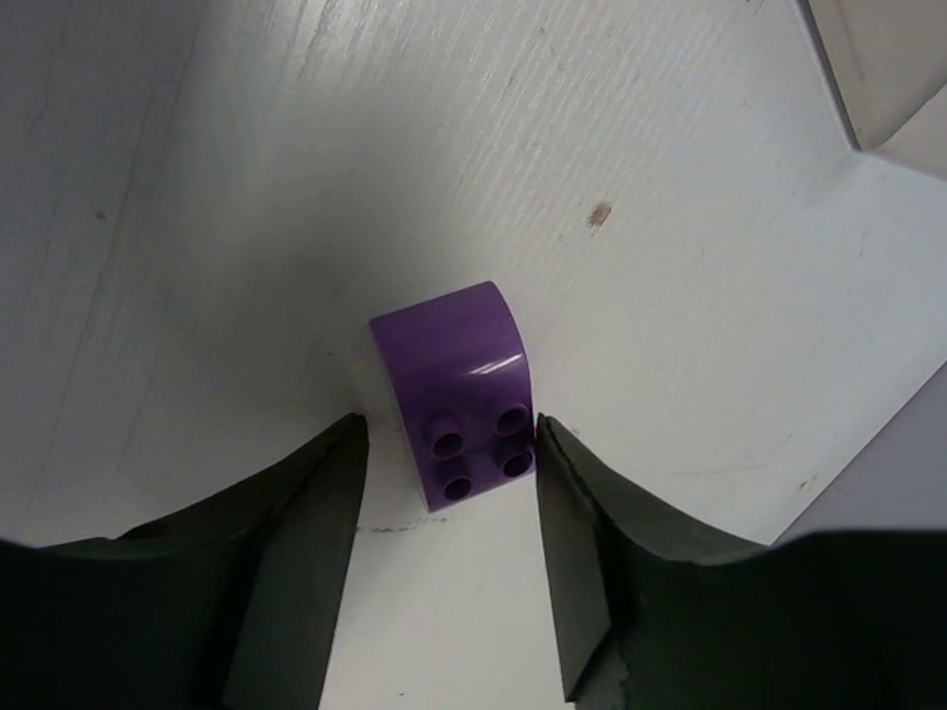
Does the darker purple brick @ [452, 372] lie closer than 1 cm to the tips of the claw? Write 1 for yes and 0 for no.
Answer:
0
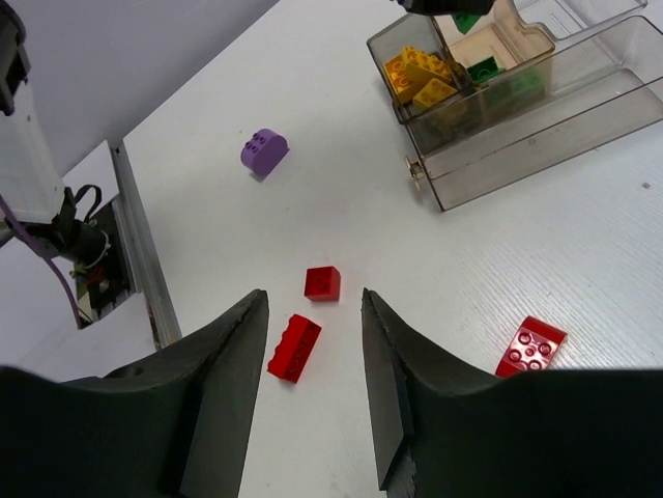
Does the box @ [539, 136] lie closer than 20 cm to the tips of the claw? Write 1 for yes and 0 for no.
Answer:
0
